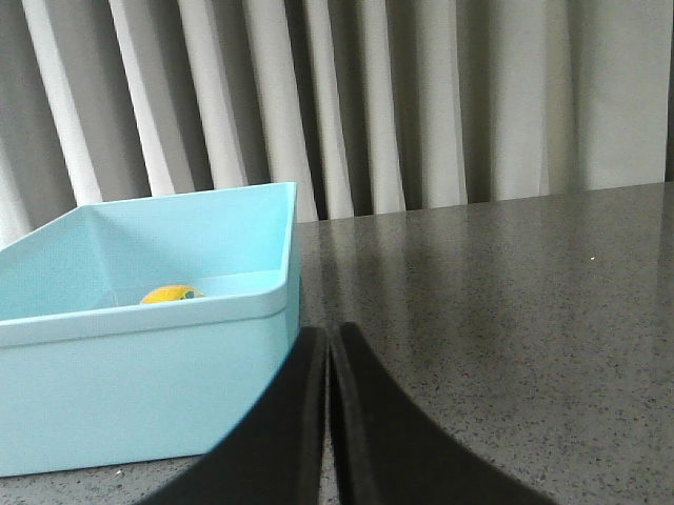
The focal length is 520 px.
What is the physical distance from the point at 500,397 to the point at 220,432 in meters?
0.172

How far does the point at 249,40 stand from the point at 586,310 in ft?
1.794

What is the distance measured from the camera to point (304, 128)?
0.757m

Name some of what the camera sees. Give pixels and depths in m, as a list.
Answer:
- table [504, 317]: 0.424 m
- blue box [147, 368]: 0.277 m

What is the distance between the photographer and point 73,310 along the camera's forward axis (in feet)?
1.661

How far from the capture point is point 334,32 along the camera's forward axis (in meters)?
0.705

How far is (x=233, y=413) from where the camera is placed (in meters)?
0.289

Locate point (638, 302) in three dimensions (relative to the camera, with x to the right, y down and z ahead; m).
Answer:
(0.245, 0.060, 0.424)

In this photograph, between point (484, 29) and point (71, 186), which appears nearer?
point (484, 29)

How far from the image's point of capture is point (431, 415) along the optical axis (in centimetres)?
31.7

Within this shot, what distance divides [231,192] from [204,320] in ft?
1.021

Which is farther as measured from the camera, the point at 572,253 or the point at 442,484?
the point at 572,253

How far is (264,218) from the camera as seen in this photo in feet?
1.877

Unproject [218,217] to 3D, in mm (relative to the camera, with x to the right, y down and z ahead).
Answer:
(-132, -13, 570)

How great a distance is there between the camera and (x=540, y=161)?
29.42 inches

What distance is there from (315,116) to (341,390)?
694 millimetres

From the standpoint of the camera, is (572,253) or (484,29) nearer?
(572,253)

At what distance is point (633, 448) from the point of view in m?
0.272
